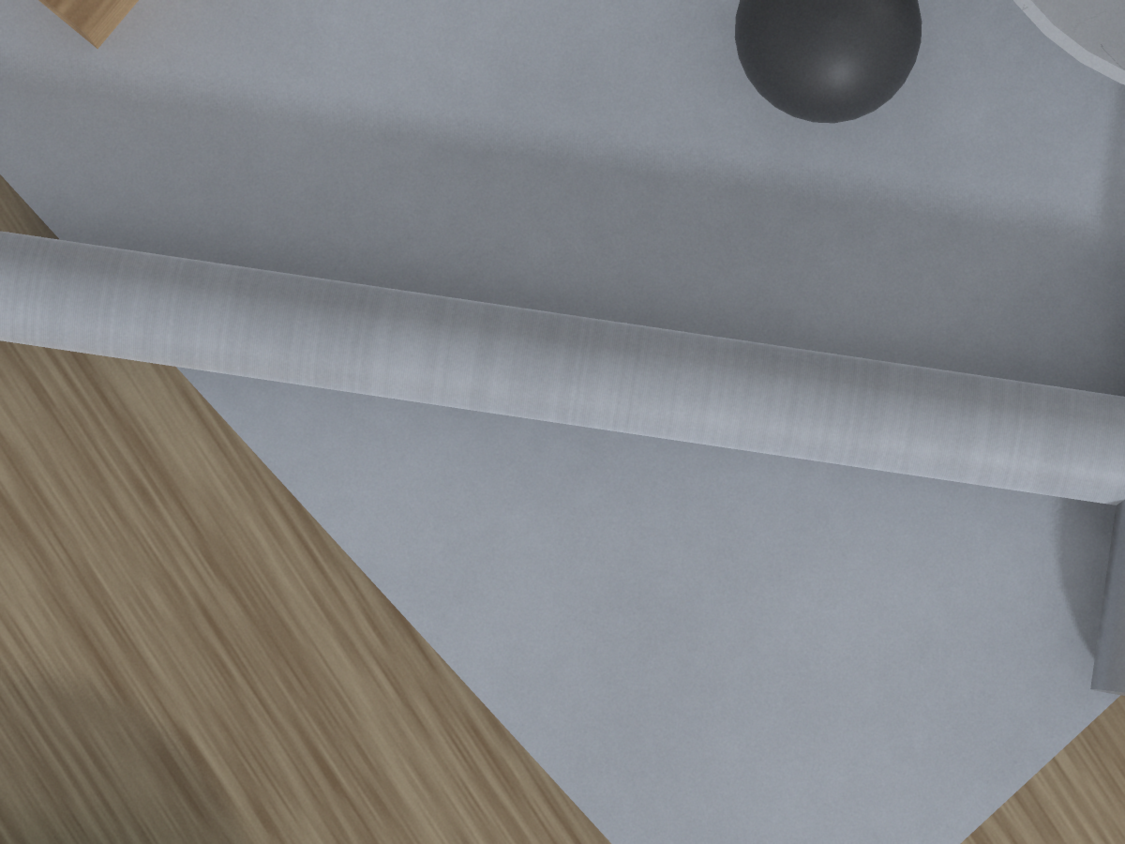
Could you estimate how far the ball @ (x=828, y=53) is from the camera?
40.3 inches
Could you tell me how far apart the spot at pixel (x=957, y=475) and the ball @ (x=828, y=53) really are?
4.0 inches
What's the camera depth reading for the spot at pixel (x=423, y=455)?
41.6 inches
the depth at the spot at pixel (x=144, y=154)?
41.9 inches
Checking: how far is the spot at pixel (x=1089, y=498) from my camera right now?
41.0 inches
